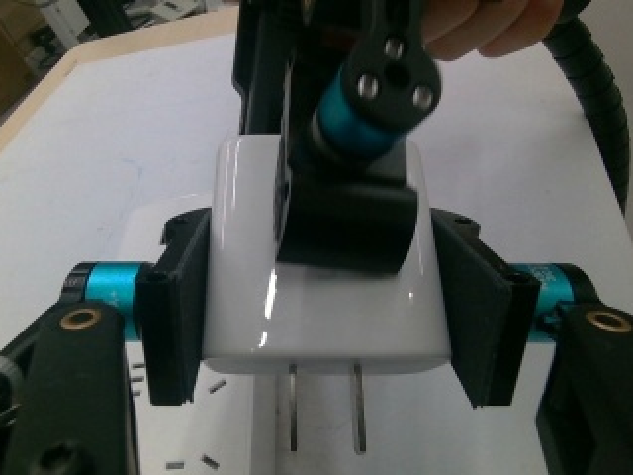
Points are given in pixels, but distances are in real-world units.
the spot at pixel (30, 32) / the spot at pixel (541, 169) distance	116.7in
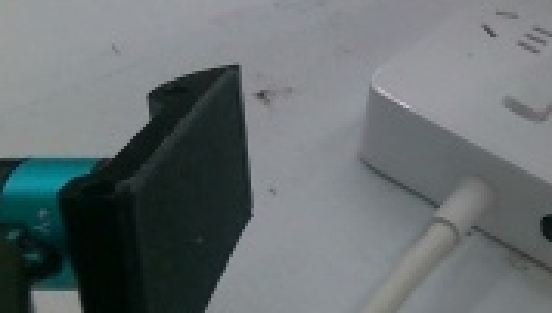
the spot at pixel (82, 32) / the spot at pixel (150, 41) distance	1.0in
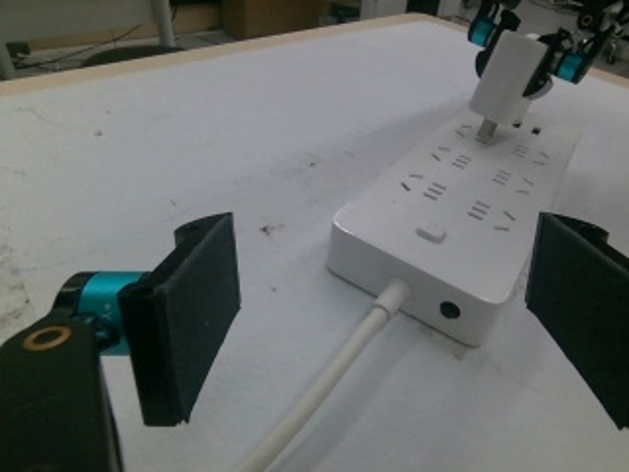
the spot at pixel (315, 382) / the spot at pixel (120, 333) distance	3.6in
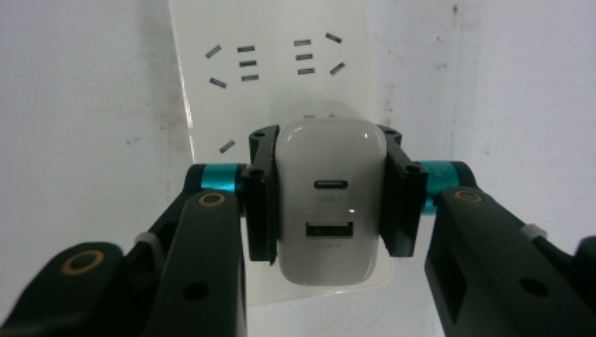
the spot at pixel (35, 150) / the spot at pixel (384, 318) distance	8.4in
